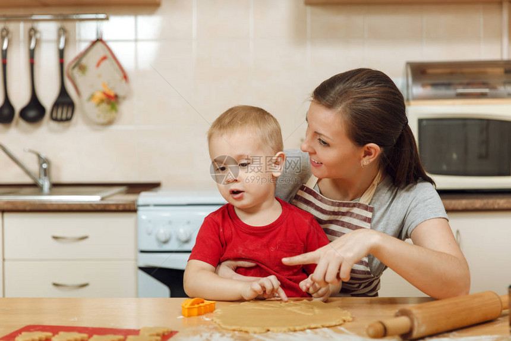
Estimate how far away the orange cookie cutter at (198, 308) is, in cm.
75.9
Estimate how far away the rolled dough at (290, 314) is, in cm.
73.4
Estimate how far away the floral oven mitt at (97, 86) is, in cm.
219.3
